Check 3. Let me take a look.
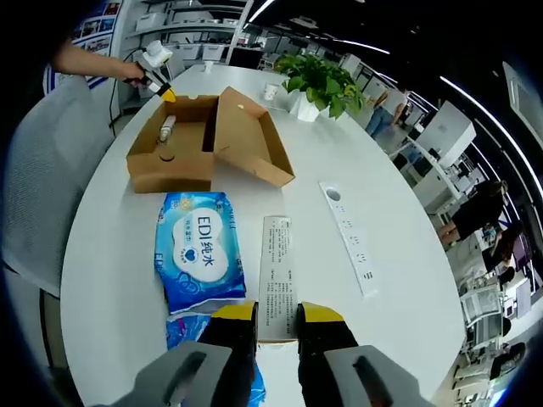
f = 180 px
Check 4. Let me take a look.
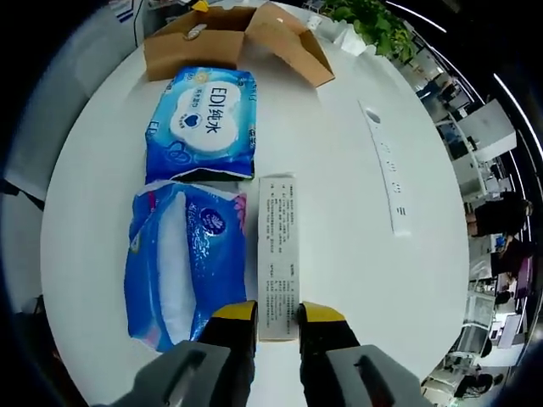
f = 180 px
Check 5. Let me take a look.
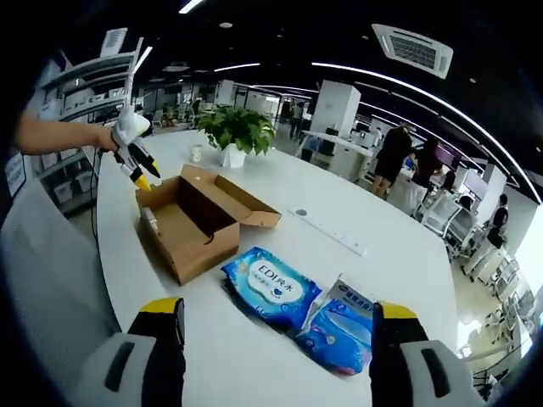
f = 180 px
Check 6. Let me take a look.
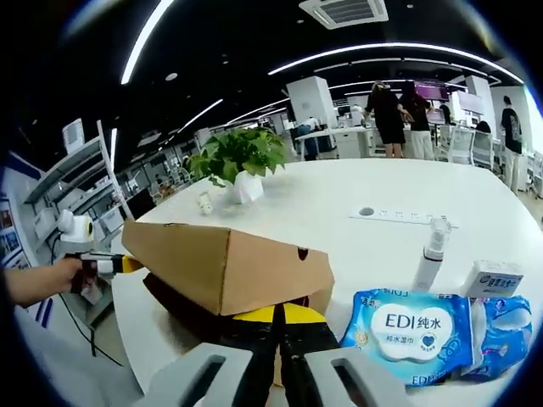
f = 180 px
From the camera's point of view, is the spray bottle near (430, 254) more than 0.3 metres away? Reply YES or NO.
NO
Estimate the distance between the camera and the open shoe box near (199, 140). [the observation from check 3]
~0.390 metres
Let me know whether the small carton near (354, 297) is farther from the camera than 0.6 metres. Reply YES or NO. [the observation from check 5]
NO
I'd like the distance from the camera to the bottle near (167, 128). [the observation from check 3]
~0.344 metres
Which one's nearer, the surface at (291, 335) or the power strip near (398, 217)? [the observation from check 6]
The surface at (291, 335)
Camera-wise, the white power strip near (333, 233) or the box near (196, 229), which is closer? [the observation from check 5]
The box
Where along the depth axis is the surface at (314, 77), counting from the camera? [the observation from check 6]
~4.120 metres
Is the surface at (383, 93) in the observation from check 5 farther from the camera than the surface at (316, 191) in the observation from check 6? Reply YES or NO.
YES
